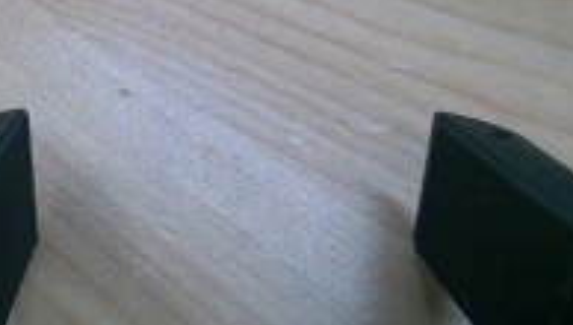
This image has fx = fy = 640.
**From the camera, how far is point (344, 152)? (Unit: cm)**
I'd estimate 11.7 cm.

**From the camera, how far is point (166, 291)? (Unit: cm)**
I'd estimate 10.1 cm.

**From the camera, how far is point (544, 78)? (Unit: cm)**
I'd estimate 13.1 cm.

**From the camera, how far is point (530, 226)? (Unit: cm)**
I'd estimate 7.7 cm.

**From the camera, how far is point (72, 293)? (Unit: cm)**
I'd estimate 9.8 cm.

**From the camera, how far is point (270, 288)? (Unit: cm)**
I'd estimate 10.4 cm.

